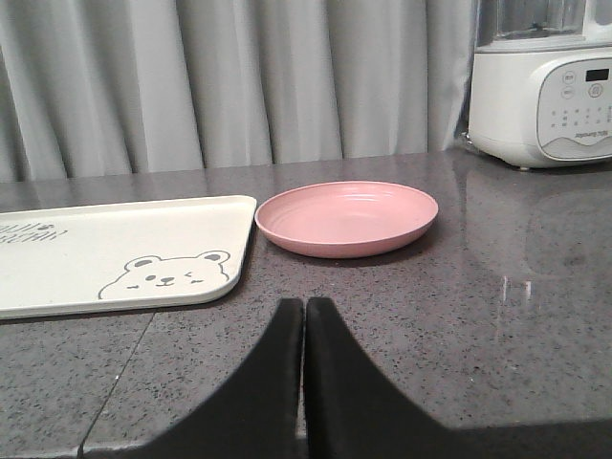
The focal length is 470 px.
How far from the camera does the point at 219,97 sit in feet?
2.768

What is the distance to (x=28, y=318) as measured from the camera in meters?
0.404

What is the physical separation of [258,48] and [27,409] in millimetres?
660

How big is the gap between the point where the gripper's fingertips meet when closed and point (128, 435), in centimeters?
20.6

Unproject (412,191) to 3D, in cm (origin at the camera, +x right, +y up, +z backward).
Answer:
(12.5, 2.7, -55.5)

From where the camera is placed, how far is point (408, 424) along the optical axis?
2.65 inches

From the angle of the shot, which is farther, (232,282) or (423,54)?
(423,54)

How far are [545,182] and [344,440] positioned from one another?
2.189 feet

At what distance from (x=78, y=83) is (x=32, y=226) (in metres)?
0.328

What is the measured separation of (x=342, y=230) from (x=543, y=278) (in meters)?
0.201

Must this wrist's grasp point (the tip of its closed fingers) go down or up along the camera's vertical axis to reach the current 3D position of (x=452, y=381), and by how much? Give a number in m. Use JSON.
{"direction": "down", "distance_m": 0.072}

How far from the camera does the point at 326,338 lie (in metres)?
0.094

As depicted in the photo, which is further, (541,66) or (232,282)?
(541,66)

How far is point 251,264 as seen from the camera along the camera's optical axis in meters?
0.468

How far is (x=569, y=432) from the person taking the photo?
262 mm

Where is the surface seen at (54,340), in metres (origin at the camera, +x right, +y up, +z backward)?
(-0.192, -0.097, -0.368)

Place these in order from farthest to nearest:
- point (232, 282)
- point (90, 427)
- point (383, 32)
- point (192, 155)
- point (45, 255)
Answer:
point (192, 155) → point (383, 32) → point (45, 255) → point (232, 282) → point (90, 427)

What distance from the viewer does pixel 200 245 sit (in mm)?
510

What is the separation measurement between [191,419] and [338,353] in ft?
0.101

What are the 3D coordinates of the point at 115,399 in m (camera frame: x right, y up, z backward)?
(-0.120, -0.116, -0.301)

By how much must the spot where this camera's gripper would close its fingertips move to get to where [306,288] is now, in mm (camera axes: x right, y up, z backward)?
(1, -34, -295)

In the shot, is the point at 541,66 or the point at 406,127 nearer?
the point at 541,66

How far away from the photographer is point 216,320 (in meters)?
0.377

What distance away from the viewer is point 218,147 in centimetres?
87.5

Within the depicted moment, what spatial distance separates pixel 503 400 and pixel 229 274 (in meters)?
0.251

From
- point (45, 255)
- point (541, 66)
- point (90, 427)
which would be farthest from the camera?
point (541, 66)

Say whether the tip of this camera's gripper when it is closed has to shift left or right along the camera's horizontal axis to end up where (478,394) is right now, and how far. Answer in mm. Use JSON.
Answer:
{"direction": "right", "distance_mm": 102}
